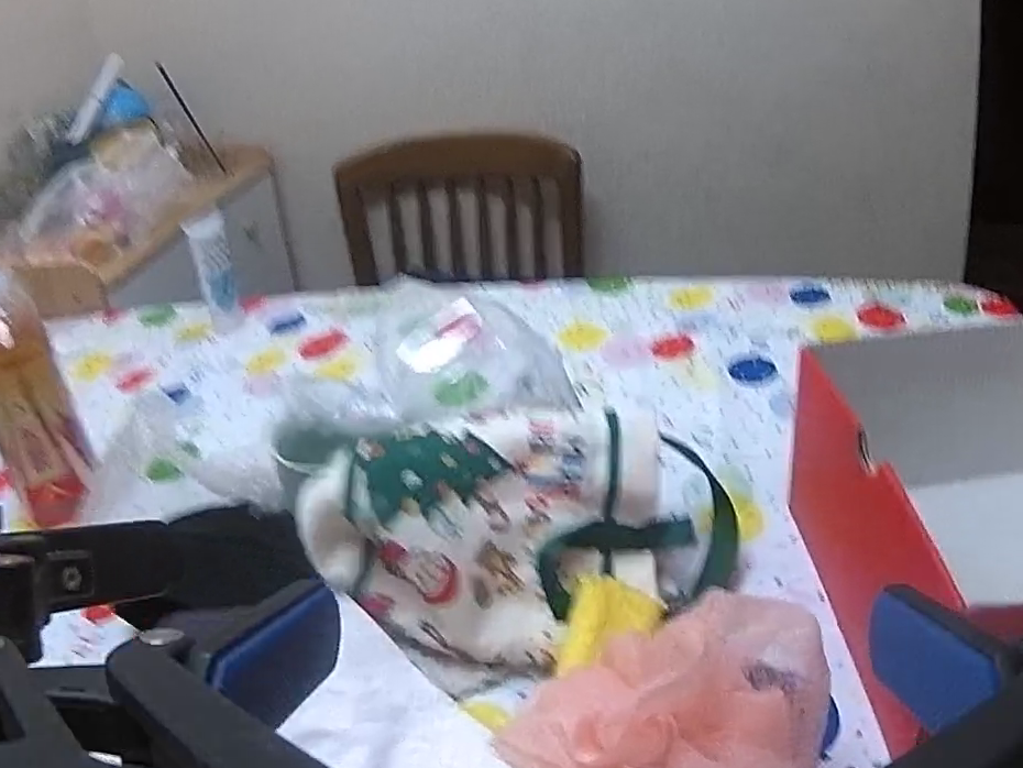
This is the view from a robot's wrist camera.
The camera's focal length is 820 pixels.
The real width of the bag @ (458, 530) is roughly 12cm.
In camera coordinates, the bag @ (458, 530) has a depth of 37cm.
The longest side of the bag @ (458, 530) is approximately 18cm.
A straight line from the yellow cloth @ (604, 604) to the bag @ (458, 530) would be 7cm long.
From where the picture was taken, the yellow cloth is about 37cm away.
